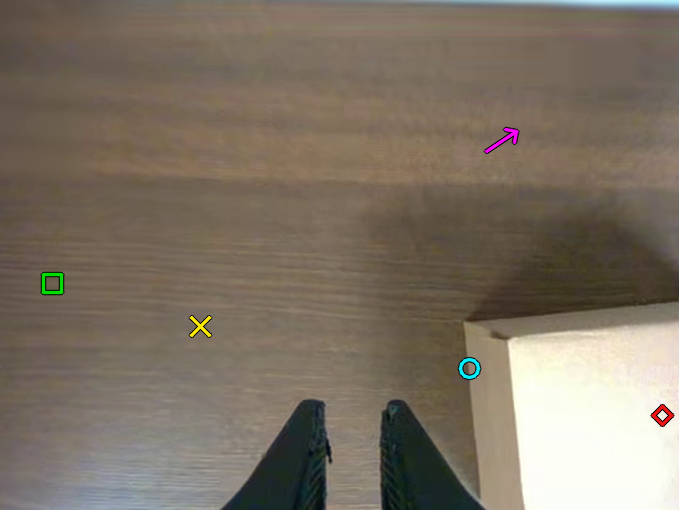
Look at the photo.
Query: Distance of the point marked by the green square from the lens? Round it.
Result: Roughly 0.37 m
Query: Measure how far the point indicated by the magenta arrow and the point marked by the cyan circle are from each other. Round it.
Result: Roughly 0.19 m
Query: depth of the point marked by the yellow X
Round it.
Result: Roughly 0.36 m
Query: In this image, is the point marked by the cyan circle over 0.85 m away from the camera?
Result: Nope
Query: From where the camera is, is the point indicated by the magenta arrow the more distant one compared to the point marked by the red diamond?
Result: Yep
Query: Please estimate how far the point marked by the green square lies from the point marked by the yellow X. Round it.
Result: Roughly 0.12 m
